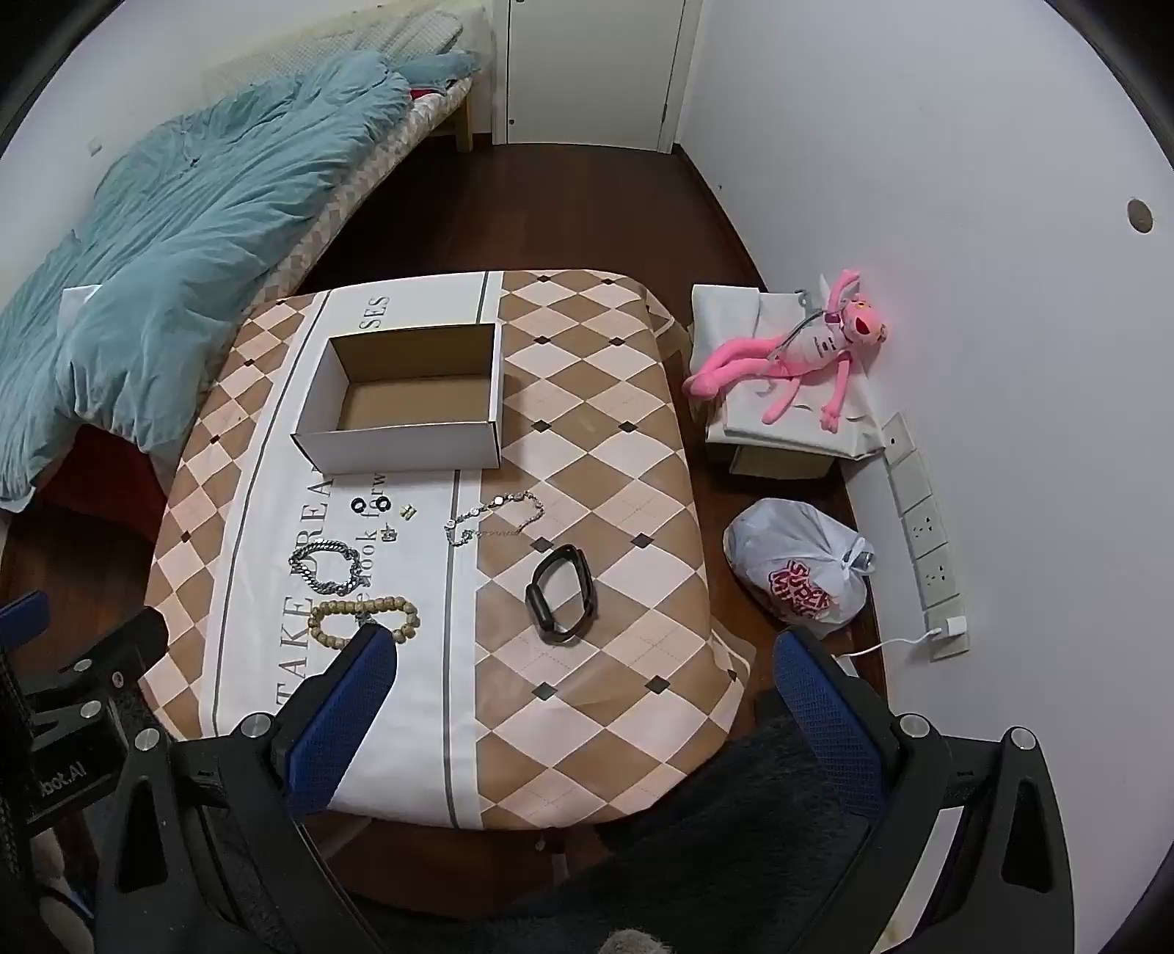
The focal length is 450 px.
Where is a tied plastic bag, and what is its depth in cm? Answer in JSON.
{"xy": [805, 564], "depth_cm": 67.2}
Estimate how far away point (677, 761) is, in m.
0.289
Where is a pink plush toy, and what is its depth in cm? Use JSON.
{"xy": [850, 326], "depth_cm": 67.5}
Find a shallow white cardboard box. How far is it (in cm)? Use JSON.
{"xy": [413, 398], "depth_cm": 42.5}
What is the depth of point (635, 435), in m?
0.426
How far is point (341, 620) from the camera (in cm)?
32.2
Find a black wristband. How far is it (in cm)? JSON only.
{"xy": [552, 634], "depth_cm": 31.9}
